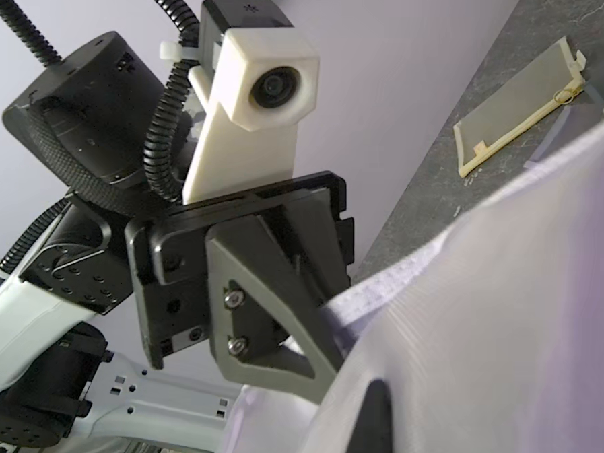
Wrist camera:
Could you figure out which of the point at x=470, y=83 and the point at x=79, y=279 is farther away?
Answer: The point at x=470, y=83
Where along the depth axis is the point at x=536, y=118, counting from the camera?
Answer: Approximately 559 mm
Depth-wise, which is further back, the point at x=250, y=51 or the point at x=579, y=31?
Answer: The point at x=579, y=31
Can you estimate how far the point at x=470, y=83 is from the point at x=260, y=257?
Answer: Approximately 695 mm
